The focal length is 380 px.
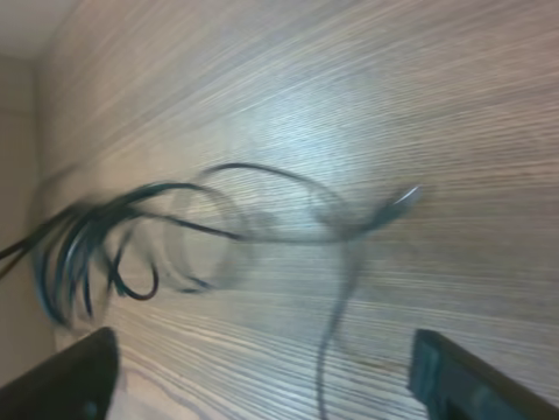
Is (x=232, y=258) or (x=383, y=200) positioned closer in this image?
(x=383, y=200)

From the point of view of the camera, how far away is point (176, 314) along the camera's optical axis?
19.05 inches

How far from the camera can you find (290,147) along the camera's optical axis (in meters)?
0.343

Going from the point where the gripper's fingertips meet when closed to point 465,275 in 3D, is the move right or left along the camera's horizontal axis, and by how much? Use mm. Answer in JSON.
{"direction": "right", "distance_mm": 125}

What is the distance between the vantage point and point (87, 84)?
24.49 inches

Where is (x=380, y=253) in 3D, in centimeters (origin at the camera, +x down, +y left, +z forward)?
(3.3, -7.7, 29.1)

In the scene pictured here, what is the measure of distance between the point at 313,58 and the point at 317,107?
0.138 feet

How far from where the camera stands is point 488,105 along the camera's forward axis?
237 millimetres

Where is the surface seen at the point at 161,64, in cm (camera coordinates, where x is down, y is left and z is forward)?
(-18.4, 15.0, 47.4)

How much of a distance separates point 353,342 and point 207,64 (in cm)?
32.0

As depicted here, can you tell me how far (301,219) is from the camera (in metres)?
0.340

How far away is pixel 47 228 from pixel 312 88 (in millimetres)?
724

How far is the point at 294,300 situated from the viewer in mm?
351

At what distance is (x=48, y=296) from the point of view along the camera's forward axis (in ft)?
2.673

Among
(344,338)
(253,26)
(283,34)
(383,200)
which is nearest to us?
(383,200)

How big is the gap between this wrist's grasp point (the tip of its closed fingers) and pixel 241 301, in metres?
0.311

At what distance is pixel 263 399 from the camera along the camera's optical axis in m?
0.386

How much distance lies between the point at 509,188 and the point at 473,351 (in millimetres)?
109

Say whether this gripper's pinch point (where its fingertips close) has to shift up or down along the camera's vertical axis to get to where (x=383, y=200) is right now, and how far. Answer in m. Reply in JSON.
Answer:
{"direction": "up", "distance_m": 0.042}

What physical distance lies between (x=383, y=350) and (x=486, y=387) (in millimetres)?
244

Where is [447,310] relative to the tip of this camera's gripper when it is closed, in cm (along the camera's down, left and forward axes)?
(3.4, -11.7, 16.5)

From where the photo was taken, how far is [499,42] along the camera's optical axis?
0.759 feet

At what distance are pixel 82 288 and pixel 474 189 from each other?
68.2cm

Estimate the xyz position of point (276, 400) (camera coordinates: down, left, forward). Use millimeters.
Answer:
(189, 3, 374)

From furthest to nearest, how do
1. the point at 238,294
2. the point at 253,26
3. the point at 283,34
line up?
the point at 238,294 > the point at 253,26 > the point at 283,34

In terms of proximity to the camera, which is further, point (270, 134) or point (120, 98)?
point (120, 98)

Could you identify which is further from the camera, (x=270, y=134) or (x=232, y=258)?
(x=232, y=258)
